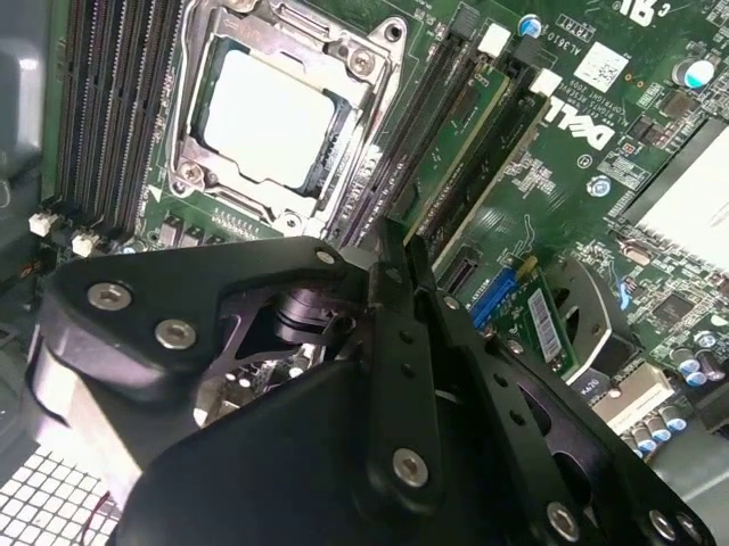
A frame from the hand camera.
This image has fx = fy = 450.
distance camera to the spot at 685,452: 214 mm.
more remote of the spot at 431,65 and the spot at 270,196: The spot at 270,196.
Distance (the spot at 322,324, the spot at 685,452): 206 mm.
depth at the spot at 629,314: 193 mm.
